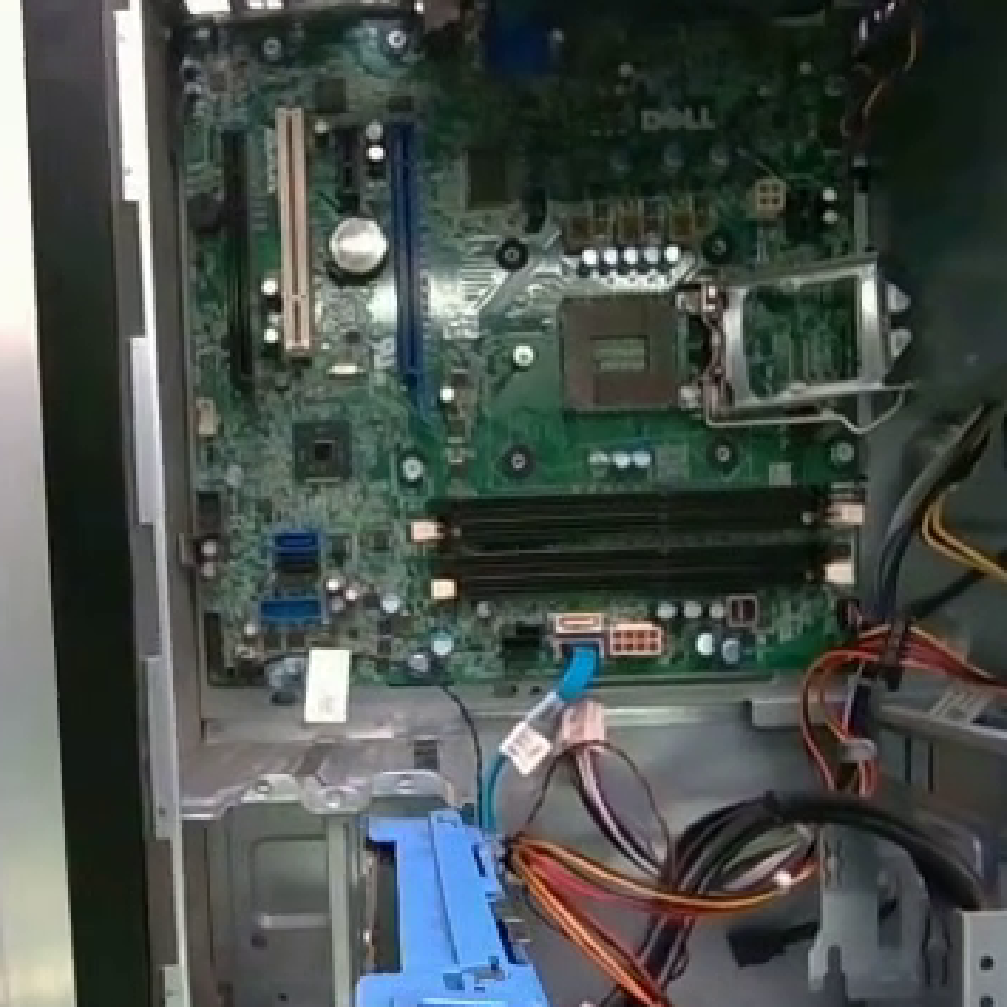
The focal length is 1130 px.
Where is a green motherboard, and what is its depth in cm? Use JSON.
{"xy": [486, 441], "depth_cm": 41.5}
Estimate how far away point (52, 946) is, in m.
0.452
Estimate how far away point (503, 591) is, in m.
0.414
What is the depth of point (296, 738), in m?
0.431
